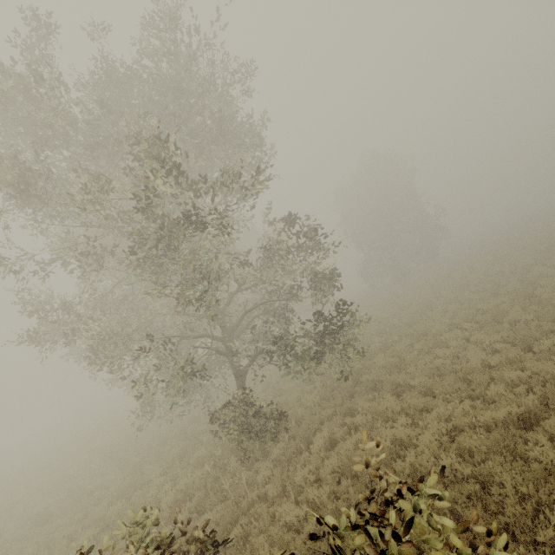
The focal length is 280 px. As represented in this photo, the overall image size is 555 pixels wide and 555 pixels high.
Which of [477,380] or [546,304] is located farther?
[546,304]

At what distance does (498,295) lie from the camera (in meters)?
15.4

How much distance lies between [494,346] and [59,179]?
17061 millimetres

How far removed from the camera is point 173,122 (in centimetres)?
1045

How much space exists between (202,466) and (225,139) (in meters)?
13.5

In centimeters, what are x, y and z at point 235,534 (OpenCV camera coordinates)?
(-100, 610, 658)

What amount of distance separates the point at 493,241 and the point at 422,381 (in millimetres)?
34824

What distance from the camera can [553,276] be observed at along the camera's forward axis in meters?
14.6

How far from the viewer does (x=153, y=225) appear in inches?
301

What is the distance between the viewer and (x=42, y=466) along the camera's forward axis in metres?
22.7

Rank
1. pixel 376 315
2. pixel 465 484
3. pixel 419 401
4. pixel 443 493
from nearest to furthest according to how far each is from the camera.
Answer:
pixel 443 493, pixel 465 484, pixel 419 401, pixel 376 315

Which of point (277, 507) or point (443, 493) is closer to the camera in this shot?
point (443, 493)

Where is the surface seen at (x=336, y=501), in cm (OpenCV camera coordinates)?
(144, 542, 671)

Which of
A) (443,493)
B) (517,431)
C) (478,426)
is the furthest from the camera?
(478,426)

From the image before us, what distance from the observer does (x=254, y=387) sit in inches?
712

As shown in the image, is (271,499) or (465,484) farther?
(271,499)

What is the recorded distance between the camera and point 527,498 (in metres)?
4.66

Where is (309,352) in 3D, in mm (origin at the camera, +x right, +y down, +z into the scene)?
(1238, 2933, 10852)

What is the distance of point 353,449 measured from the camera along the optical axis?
26.1ft

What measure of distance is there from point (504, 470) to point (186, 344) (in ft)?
51.8
